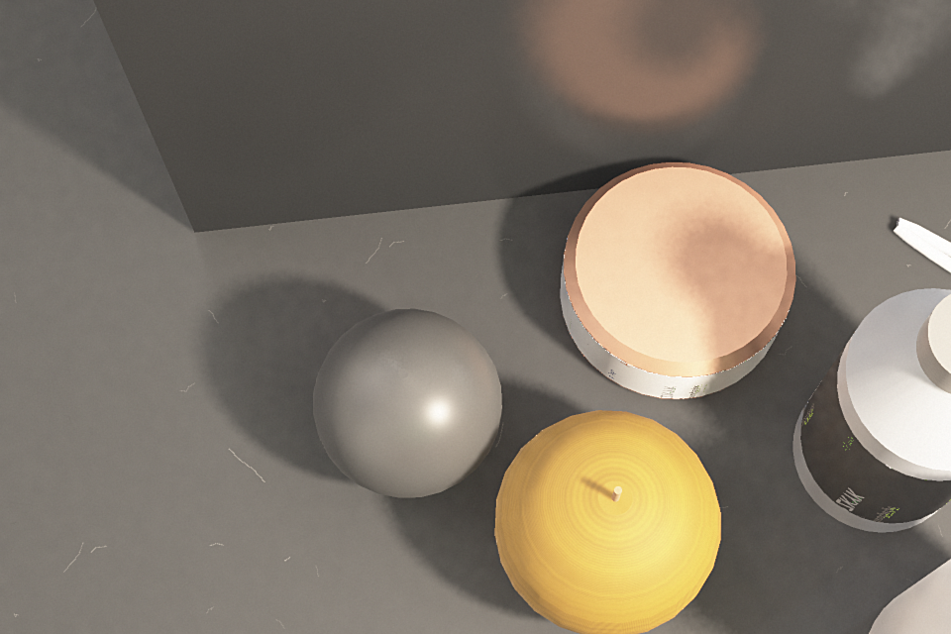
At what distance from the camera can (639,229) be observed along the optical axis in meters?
0.560

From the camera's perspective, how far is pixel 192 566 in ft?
1.810

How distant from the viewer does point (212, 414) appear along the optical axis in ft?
1.876

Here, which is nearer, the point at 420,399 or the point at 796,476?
the point at 420,399

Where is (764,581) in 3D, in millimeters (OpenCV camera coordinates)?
(104, 95, 549)

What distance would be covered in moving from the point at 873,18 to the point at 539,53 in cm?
11.1

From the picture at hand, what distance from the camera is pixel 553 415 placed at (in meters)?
0.571

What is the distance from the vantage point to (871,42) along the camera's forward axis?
519mm

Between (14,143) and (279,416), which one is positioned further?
(14,143)

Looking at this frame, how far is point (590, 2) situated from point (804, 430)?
17.6cm

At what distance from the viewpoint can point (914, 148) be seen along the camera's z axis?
1.980 ft

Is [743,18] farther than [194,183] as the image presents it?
No

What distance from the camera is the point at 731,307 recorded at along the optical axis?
549 millimetres

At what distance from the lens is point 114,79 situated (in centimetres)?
62.2

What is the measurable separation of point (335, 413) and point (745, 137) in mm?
190

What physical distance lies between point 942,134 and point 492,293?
0.186 m

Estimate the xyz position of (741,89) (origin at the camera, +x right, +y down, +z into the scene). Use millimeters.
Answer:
(94, -81, 540)
